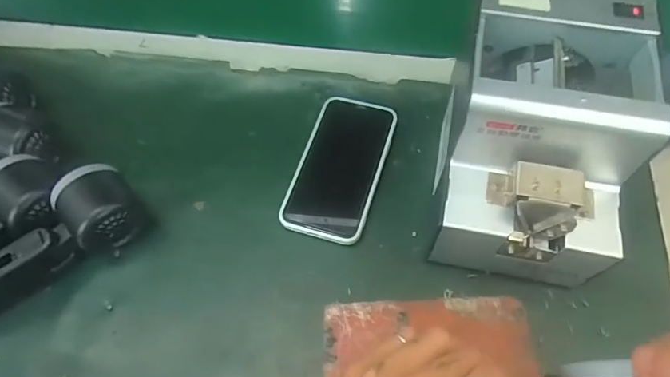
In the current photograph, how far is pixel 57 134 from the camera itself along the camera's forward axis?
45.5cm

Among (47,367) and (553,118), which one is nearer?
(553,118)

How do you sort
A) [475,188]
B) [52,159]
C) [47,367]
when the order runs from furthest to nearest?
[52,159] > [47,367] > [475,188]

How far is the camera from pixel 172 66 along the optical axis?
0.49 metres

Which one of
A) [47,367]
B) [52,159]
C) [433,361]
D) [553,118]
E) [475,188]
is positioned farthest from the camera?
[52,159]

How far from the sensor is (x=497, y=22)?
0.34 meters

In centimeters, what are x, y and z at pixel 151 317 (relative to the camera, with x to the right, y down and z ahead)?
(-14.8, 10.4, 37.4)

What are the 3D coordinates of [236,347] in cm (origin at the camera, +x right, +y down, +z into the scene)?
(-7.7, 12.5, 36.4)

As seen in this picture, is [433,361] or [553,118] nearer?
[433,361]

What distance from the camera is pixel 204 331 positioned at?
1.211 feet

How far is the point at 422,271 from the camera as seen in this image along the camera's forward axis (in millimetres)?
385

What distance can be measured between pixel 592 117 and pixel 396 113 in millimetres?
199

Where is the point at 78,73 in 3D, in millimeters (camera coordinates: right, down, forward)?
(-265, -119, 484)

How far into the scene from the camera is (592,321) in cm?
35.7

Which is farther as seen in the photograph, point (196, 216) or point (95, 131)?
point (95, 131)

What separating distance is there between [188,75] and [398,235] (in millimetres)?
275

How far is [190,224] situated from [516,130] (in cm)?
27.8

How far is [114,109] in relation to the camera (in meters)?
0.47

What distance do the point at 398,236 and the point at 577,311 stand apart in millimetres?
154

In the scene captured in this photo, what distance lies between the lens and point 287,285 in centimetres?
38.3

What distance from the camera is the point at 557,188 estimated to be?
30.1 cm

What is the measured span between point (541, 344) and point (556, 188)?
0.14 m

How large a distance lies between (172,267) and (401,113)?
0.846 ft
